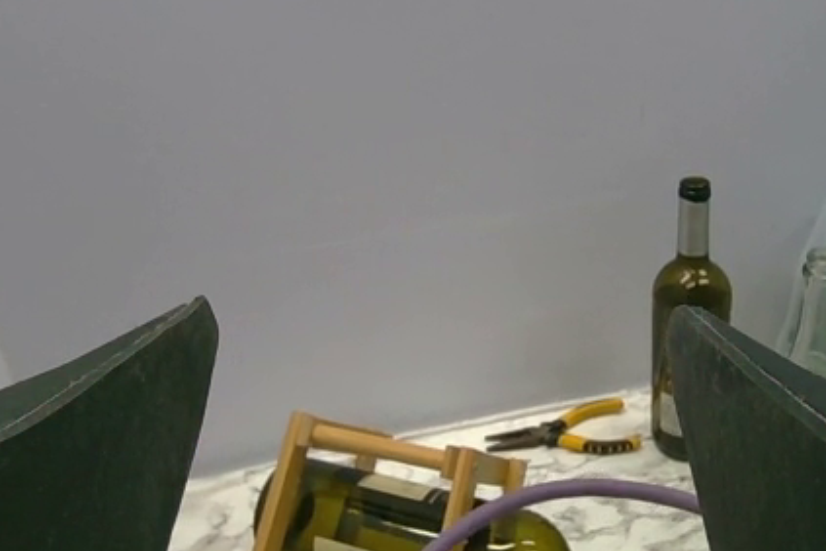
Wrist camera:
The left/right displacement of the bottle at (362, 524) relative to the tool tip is 2.7 in left.
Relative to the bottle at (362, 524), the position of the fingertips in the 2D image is higher.
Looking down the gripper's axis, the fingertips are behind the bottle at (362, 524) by 3.7 in.
